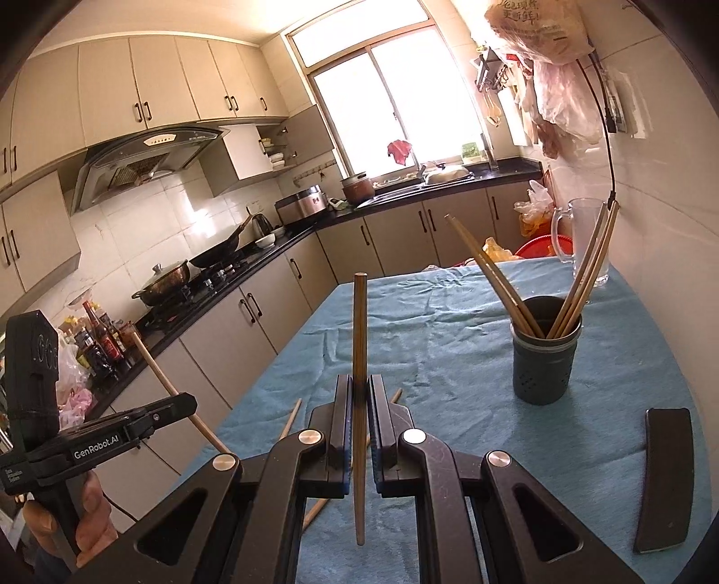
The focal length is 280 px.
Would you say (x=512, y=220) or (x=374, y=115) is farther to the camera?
(x=374, y=115)

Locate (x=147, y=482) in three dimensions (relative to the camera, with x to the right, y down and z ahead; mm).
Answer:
(-748, 620, 634)

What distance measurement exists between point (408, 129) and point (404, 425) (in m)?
2.145

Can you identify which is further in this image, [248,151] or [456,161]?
[456,161]

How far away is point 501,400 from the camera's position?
28.0cm

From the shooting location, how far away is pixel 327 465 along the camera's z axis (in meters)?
0.067

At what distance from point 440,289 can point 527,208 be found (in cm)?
87.6

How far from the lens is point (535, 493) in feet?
0.143

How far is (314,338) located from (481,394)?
1.163 feet

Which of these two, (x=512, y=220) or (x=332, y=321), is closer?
(x=332, y=321)

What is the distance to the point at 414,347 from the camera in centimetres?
42.9

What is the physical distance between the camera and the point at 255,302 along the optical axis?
49.68 inches

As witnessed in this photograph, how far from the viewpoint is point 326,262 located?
1.833 m

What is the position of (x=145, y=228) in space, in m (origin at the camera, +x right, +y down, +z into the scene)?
(-1.190, -0.467, 1.189)

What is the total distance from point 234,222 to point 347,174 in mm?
964

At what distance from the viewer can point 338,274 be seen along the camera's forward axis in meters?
1.873

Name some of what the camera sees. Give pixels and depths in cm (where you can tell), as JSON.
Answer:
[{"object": "black phone", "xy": [665, 475]}, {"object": "dark grey holder", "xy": [544, 369], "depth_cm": 22.3}, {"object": "upright chopstick", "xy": [360, 332]}, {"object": "glass jug", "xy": [583, 243]}]

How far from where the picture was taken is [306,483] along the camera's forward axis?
6.1 cm
